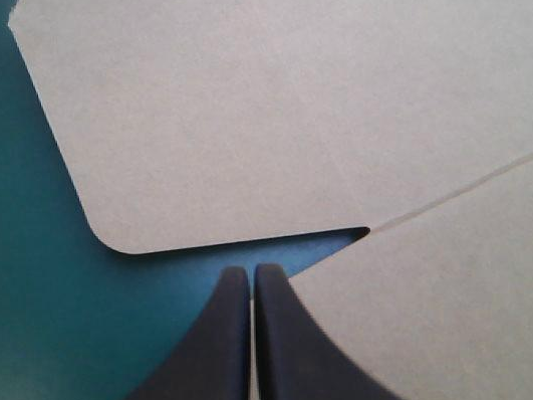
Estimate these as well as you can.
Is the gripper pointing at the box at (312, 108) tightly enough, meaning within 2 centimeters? Nope.
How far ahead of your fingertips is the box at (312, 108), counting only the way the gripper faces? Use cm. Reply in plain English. Ignoring sideways offset, the box at (312, 108) is ahead of the fingertips along the tool axis by 11.7 centimeters.
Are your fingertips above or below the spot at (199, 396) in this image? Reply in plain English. In the image, the fingertips are above the spot at (199, 396).
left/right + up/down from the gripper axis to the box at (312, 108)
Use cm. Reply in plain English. To line the gripper up with the box at (312, 108) in its own frame, it should move 2.9 centimeters right and 2.0 centimeters up.
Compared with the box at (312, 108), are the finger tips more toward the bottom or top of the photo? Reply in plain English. The finger tips are nearer the bottom of the photo than the box at (312, 108).
